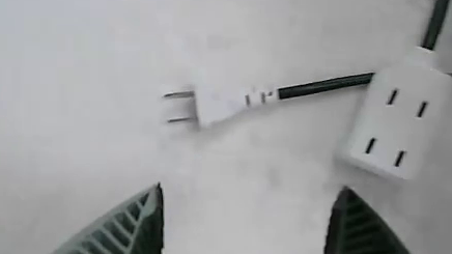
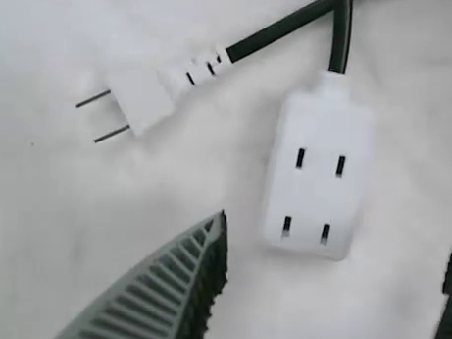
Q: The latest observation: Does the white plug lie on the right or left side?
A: right
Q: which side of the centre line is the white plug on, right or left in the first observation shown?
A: right
